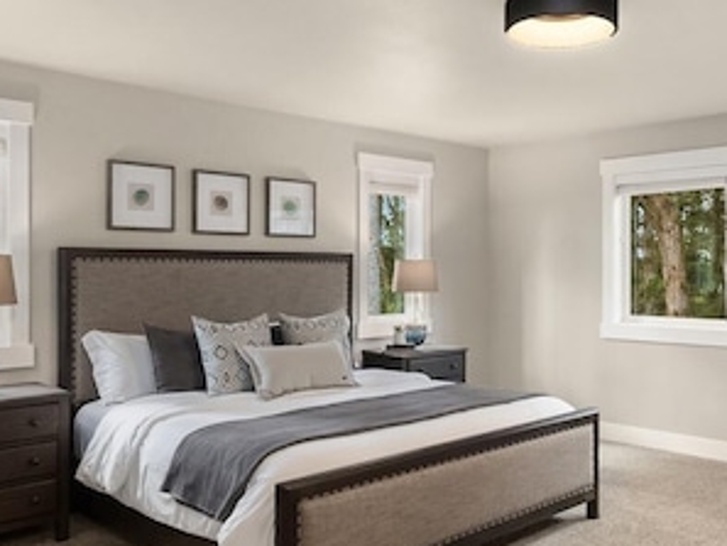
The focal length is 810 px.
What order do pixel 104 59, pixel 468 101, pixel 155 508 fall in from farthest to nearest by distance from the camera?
pixel 468 101
pixel 104 59
pixel 155 508

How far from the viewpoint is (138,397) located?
4220 millimetres

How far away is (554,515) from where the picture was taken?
13.0 feet

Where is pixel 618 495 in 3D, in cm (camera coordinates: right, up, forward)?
(145, -126, 442)

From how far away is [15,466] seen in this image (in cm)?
378

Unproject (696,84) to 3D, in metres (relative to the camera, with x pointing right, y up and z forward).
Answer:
(1.87, 1.06, 4.41)

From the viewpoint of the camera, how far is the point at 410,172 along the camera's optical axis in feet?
20.1

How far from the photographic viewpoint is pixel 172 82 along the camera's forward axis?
463 cm

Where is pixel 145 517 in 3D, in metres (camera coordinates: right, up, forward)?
(-0.94, -1.07, 3.61)

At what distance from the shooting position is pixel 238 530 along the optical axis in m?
2.82

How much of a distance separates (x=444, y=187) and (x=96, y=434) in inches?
134

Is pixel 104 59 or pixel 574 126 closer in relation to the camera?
pixel 104 59

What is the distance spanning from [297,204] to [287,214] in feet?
0.33

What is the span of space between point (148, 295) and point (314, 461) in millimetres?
2072

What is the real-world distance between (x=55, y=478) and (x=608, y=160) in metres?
4.18

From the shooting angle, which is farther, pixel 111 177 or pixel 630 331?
pixel 630 331

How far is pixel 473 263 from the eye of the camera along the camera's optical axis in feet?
21.6

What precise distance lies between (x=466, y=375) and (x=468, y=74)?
2.64m

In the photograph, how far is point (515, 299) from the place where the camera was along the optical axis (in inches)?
257

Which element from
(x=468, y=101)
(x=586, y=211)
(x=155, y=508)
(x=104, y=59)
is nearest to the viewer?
(x=155, y=508)

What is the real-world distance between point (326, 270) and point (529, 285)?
1811 millimetres

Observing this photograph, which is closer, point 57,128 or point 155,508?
point 155,508

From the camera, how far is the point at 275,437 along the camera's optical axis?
3.14 meters
